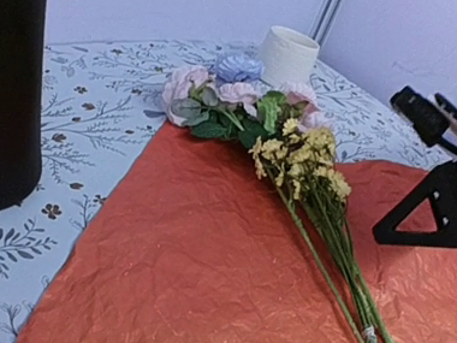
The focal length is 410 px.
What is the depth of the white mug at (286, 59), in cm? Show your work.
Real size: about 9.0 cm
Edges: (260, 50), (311, 68)
Apparent size = sqrt((311 - 260)^2 + (68 - 50)^2) = 54 px
Distance from the camera = focal length * real size / apparent size = 410 * 9.0 / 54 = 68.3 cm
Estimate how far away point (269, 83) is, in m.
0.672
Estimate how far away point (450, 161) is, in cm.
28.6
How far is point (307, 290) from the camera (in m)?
0.341
